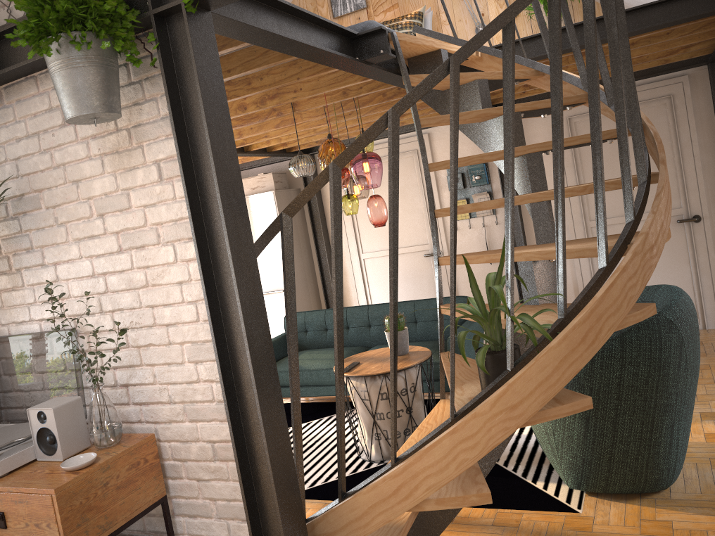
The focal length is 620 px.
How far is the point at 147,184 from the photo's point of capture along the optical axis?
2166 mm

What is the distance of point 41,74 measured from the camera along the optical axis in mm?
2298

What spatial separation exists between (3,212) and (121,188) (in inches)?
25.4

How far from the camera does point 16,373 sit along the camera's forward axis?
2.58 meters

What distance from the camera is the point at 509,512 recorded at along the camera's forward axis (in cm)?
320

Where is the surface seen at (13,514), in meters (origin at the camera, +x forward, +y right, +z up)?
(2.01, -1.09, -0.78)

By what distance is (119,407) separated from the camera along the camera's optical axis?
7.83ft

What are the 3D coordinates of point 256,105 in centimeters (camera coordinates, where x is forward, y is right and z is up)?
(398, -65, 105)

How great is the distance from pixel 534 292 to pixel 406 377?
1.54 meters

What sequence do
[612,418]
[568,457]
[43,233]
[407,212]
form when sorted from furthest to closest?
1. [407,212]
2. [568,457]
3. [612,418]
4. [43,233]

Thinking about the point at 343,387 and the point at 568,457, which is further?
the point at 568,457

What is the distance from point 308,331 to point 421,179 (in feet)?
6.79

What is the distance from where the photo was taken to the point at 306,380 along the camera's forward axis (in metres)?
5.22

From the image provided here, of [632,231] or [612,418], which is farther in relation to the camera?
[612,418]

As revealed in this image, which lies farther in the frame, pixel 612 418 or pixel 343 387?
pixel 612 418

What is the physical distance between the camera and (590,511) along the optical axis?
3.07m

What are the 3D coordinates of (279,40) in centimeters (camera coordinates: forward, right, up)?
(244, -31, 90)

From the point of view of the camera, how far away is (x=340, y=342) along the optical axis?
7.04 ft

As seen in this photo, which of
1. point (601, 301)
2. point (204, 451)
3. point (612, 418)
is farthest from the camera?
point (612, 418)

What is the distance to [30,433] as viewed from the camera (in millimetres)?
2319

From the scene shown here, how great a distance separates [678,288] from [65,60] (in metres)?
2.92

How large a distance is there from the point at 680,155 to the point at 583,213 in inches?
38.5

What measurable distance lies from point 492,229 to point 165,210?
4.77m
